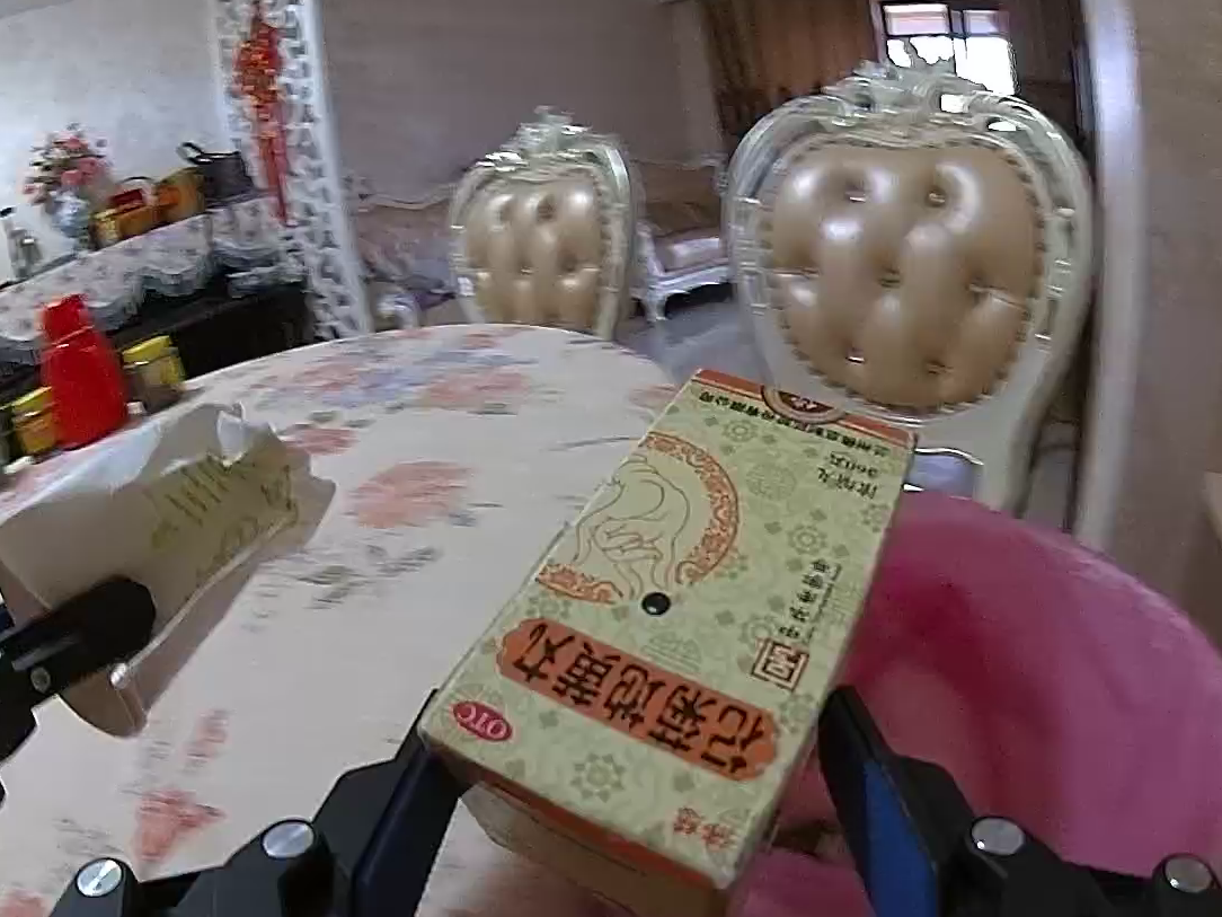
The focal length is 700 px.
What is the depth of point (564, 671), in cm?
9.8
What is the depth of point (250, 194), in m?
2.394
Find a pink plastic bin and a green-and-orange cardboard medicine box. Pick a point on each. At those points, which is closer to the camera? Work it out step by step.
Pink plastic bin: pixel (1007, 655), depth ≈ 30.4 cm
Green-and-orange cardboard medicine box: pixel (631, 716), depth ≈ 9.3 cm
Comparison: 9.3 < 30.4
Closer: green-and-orange cardboard medicine box
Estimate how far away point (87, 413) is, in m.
0.806
